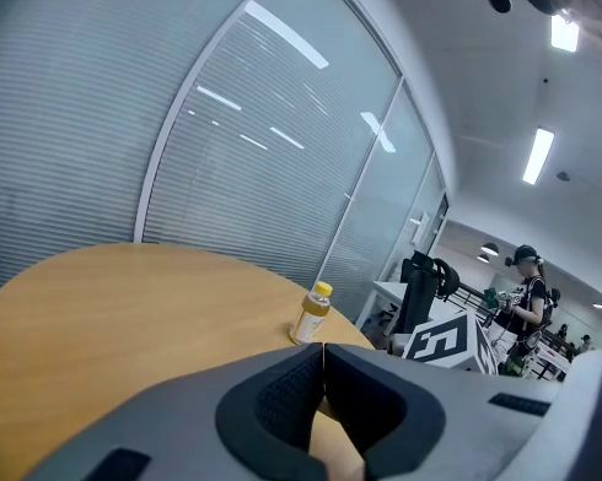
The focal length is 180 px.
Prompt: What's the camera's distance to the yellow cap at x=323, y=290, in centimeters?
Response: 43.0cm.

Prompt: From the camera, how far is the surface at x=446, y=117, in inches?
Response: 67.2in.

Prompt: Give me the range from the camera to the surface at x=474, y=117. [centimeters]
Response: 180.1cm.

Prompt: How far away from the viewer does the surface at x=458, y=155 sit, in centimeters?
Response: 234.9cm.

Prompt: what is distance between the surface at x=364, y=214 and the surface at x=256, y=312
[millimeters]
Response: 1182mm.

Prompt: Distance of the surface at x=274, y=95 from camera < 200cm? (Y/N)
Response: Y.

